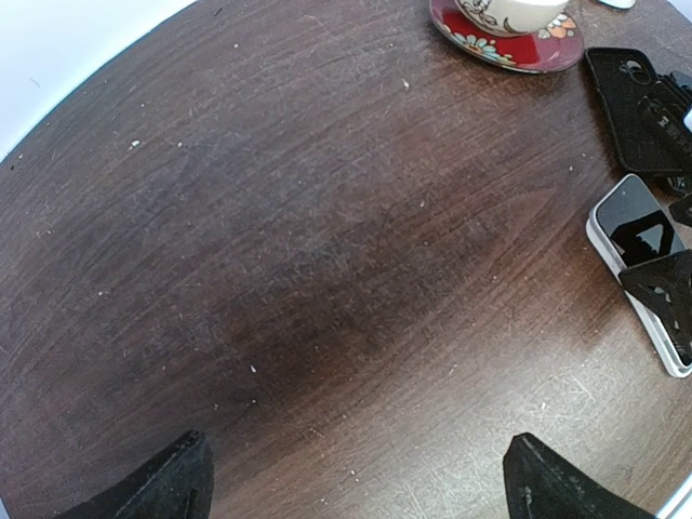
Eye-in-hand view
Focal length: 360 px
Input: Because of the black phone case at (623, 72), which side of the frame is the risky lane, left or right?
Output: right
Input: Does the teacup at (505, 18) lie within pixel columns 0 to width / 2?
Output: no
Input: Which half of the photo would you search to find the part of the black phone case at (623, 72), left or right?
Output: right
